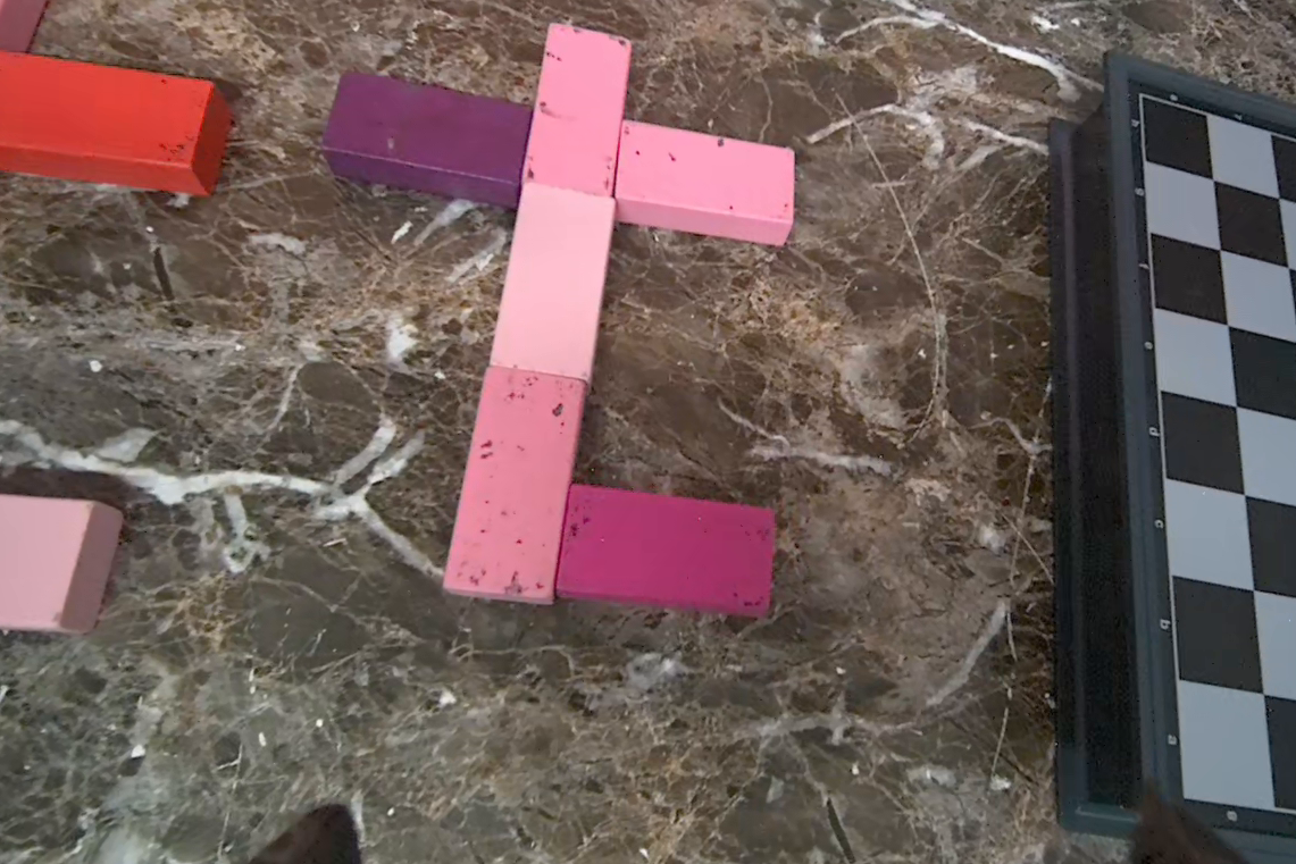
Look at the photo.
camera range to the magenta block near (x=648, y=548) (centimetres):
21.7
